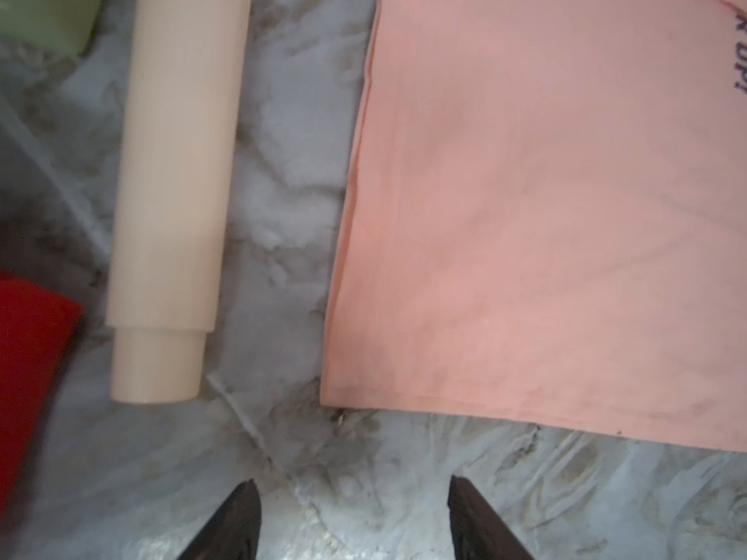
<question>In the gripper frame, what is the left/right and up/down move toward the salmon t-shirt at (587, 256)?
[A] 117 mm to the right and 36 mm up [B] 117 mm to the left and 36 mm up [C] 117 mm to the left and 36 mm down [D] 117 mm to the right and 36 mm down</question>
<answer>A</answer>
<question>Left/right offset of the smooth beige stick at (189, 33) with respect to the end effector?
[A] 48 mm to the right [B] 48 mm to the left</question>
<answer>B</answer>
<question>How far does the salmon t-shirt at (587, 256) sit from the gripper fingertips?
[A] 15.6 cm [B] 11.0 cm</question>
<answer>A</answer>
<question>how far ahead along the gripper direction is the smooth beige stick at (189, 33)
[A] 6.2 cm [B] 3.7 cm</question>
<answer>A</answer>
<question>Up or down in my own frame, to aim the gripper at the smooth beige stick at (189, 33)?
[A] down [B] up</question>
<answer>B</answer>
